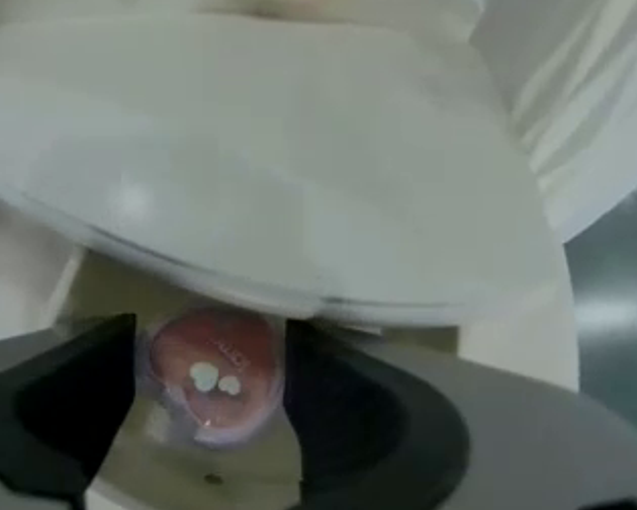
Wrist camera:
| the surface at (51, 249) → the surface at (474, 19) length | 28 cm |
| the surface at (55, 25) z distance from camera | 11 cm |
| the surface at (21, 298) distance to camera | 14 cm |
